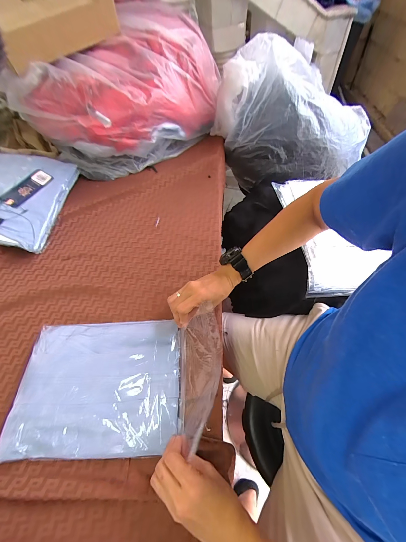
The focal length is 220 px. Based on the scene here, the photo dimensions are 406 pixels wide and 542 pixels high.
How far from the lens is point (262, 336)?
0.49m

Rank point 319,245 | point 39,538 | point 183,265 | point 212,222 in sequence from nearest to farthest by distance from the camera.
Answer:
1. point 39,538
2. point 319,245
3. point 183,265
4. point 212,222

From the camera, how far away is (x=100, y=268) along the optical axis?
1.782 ft

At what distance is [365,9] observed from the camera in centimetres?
153.2

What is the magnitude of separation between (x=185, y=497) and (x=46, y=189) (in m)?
0.69

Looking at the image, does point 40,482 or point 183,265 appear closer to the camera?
point 40,482

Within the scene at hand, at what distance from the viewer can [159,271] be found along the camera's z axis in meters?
0.53

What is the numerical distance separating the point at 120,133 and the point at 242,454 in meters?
1.11

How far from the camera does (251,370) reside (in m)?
0.48

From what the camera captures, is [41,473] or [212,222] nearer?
[41,473]

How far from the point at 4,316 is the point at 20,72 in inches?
20.59

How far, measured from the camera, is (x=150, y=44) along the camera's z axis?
1.959 feet

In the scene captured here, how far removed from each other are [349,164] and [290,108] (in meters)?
0.26

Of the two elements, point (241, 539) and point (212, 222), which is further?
point (212, 222)

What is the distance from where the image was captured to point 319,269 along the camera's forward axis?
1.471ft

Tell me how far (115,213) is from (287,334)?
551 millimetres

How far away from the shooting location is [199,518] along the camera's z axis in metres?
0.24

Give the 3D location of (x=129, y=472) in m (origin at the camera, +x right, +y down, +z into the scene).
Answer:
(-0.107, 0.297, 0.314)

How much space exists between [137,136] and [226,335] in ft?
1.80

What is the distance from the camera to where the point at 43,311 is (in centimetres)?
49.1

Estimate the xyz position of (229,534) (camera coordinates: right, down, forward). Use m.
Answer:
(0.032, 0.316, 0.243)

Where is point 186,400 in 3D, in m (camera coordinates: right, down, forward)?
(-0.026, 0.220, 0.362)

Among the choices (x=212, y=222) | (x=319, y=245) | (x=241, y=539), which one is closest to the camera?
(x=241, y=539)
